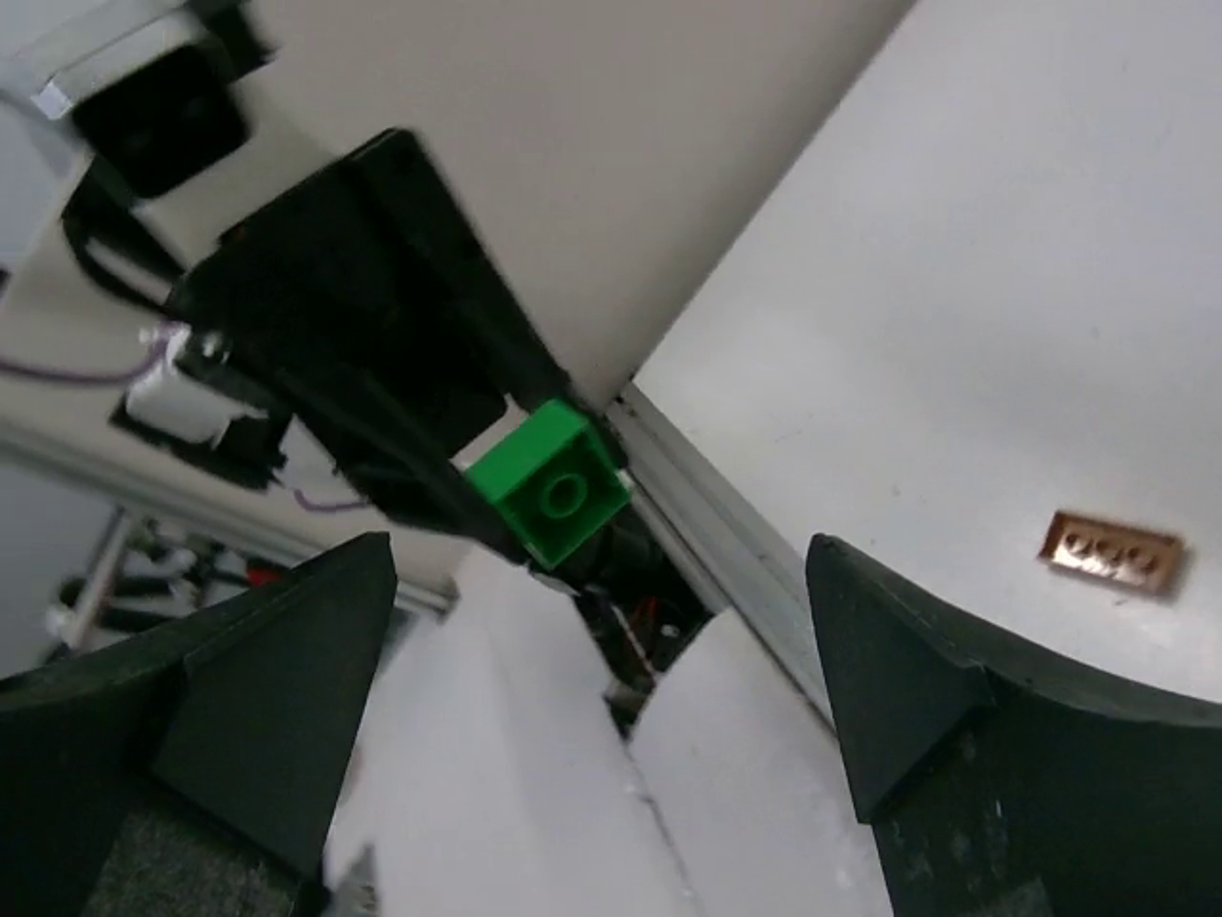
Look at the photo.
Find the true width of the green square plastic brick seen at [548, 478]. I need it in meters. Approximately 0.033m.
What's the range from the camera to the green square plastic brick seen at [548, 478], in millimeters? Approximately 196mm.
